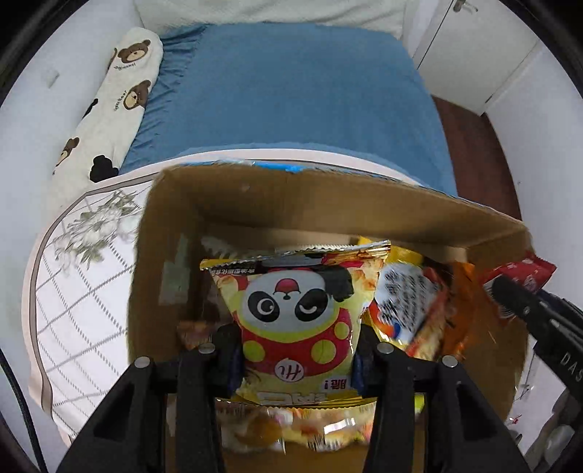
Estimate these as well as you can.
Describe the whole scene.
A black gripper holds a colourful snack bag with a cartoon panda face above an open cardboard box containing other packaged items. The box sits on a white surface with a grid pattern. Behind it are a blue bed-like surface and a pale cloth with cartoon bears.

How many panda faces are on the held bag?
There is one large panda face on the held bag.

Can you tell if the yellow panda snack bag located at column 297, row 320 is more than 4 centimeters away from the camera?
Yes

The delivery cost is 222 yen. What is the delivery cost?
The delivery cost is 222 yen.

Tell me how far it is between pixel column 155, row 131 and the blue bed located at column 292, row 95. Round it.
About 51 centimeters

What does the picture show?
A black robotic gripper is holding a shiny snack bag over an open cardboard box of packaged items.

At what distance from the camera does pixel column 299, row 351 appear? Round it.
About 8 centimeters

